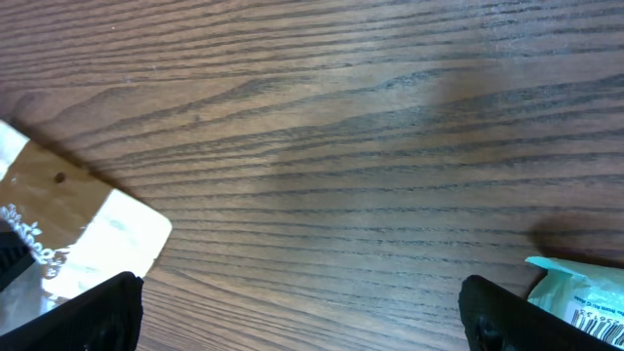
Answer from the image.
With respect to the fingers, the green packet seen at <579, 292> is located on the right.
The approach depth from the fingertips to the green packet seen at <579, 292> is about 0.011 m.
